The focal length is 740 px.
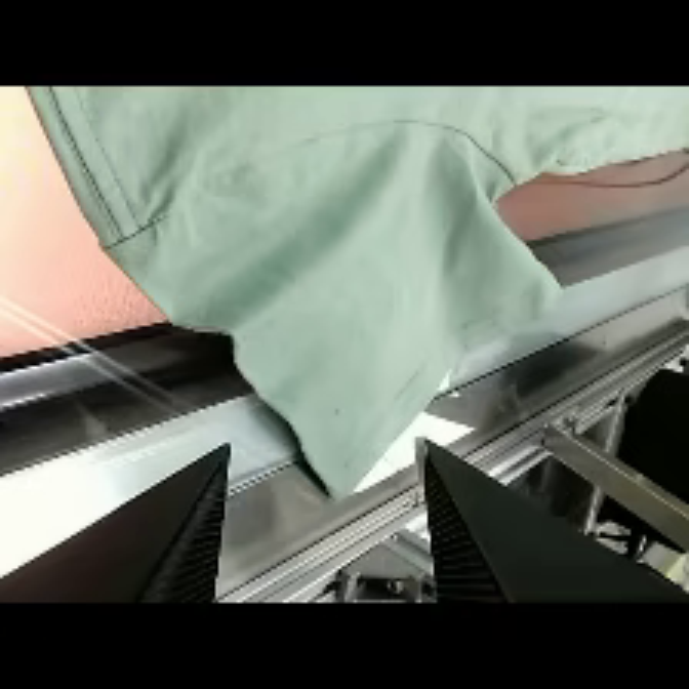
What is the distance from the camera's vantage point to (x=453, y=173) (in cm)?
35.0

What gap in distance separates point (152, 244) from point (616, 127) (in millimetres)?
355

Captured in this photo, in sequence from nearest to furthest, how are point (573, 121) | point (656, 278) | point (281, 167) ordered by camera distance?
1. point (281, 167)
2. point (573, 121)
3. point (656, 278)

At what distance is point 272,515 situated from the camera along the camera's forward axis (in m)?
0.330

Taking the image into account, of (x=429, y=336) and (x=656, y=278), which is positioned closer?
(x=429, y=336)

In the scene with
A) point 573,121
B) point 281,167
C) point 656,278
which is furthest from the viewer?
point 656,278

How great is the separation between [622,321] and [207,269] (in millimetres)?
418

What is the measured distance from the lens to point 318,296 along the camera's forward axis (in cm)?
30.8

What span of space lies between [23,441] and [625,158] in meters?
0.445

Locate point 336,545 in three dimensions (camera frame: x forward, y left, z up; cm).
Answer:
(35.8, -0.7, -9.2)

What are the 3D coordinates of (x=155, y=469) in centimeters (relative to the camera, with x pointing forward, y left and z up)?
(26.1, 5.9, -4.0)

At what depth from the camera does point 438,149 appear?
34.4cm

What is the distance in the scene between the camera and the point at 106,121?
228mm

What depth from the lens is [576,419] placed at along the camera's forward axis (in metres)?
0.508

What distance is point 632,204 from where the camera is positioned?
55.0 cm

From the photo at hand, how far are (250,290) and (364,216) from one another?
64 millimetres

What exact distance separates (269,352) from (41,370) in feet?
0.295

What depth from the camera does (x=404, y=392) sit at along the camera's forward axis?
0.368 metres

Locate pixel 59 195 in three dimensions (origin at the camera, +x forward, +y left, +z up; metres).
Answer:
(0.227, 0.080, 0.050)

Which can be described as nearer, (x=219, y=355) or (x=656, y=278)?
(x=219, y=355)

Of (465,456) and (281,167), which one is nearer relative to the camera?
(281,167)

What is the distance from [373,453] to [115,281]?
0.171m

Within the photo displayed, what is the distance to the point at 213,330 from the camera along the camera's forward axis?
0.284m
